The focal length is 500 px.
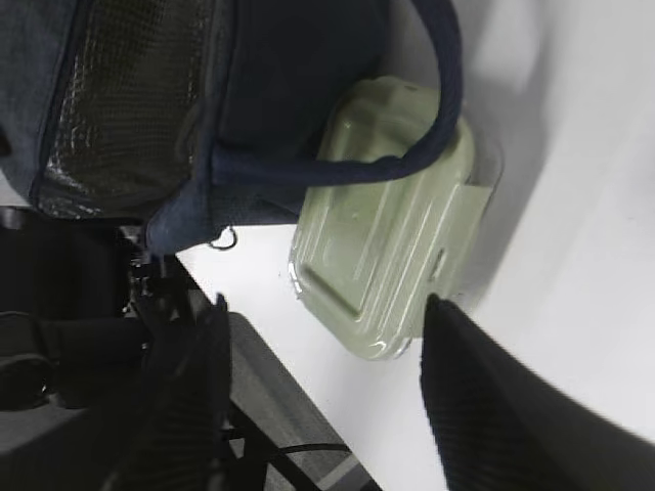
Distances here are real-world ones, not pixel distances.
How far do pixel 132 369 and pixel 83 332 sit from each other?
0.225ft

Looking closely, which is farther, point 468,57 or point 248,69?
point 468,57

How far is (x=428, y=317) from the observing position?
0.110 meters

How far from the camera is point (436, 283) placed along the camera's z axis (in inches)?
9.72

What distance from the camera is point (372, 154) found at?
0.867ft

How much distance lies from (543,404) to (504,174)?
8.62 inches

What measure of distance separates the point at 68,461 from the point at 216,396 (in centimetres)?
4.5

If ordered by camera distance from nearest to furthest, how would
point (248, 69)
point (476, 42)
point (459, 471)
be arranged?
1. point (459, 471)
2. point (248, 69)
3. point (476, 42)

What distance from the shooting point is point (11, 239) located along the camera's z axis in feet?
3.666

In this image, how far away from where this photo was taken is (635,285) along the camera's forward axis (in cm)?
22.8

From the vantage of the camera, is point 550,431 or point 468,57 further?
point 468,57

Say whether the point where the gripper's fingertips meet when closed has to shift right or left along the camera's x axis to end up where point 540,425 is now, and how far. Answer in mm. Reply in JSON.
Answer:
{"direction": "right", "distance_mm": 30}

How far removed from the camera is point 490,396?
7.8 centimetres

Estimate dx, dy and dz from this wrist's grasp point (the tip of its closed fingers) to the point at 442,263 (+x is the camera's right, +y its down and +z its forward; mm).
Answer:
(56, -8, 122)

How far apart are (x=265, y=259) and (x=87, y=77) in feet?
0.775

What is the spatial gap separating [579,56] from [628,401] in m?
0.164

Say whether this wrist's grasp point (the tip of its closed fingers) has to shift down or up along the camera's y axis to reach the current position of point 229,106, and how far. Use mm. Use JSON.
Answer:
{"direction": "up", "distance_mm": 77}

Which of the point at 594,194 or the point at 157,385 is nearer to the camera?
the point at 157,385

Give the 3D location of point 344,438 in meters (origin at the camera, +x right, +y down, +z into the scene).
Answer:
(0.011, 0.156, 0.372)

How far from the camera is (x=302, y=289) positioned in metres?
0.297

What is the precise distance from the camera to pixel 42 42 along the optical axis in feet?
0.793

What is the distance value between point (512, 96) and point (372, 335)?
150 millimetres

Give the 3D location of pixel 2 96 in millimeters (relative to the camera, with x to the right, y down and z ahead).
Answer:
(-172, -68, 266)

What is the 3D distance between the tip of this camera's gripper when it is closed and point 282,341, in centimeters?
32.0

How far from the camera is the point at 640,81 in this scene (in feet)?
0.750

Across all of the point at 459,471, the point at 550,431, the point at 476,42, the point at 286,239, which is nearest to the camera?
the point at 550,431

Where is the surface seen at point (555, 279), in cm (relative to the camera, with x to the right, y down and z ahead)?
(11.4, 2.7, 25.6)
